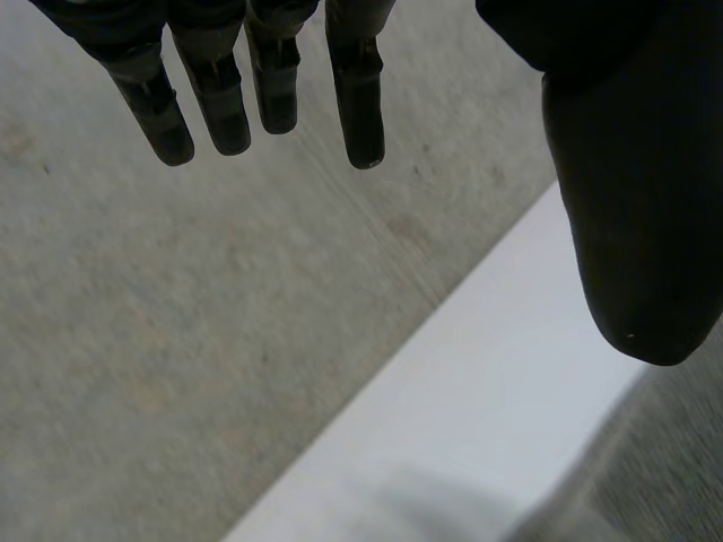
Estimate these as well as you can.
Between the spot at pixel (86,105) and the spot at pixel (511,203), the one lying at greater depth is the spot at pixel (511,203).
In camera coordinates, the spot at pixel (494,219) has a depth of 62.7 cm.
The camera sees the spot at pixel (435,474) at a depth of 31.0 cm.
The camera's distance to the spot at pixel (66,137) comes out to 42.3 cm.
